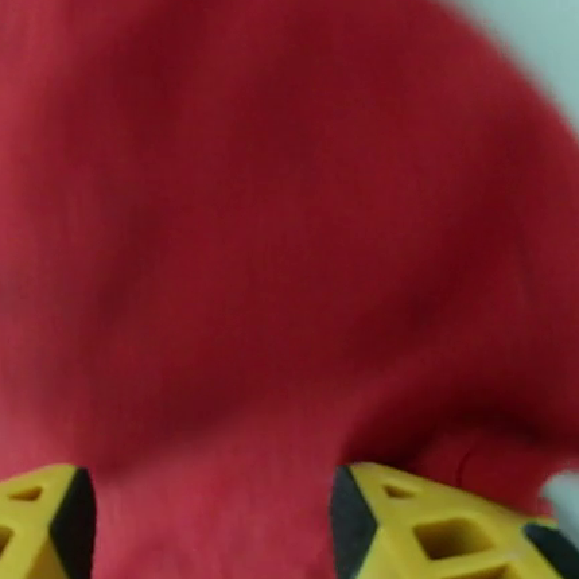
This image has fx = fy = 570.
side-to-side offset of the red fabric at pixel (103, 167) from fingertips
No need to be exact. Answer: 2cm to the left
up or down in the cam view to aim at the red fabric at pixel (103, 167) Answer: up
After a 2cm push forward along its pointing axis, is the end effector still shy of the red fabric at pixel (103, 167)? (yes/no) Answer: yes
